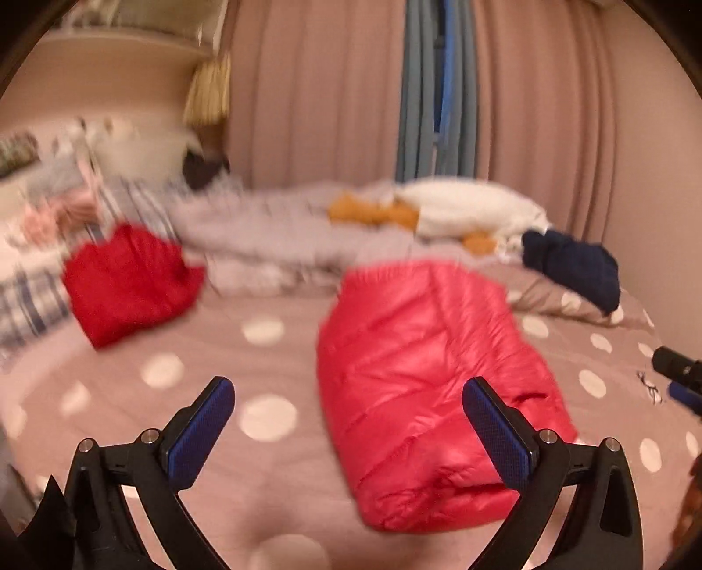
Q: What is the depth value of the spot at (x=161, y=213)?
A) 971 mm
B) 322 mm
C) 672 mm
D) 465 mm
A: C
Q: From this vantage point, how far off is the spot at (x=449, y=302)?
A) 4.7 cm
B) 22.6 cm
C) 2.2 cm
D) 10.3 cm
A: B
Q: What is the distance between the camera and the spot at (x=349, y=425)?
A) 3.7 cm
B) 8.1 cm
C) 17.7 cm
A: C
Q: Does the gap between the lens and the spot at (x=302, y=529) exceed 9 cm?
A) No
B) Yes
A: B
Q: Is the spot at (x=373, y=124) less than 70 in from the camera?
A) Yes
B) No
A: A
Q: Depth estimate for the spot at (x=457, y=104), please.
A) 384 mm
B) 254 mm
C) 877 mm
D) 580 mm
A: C
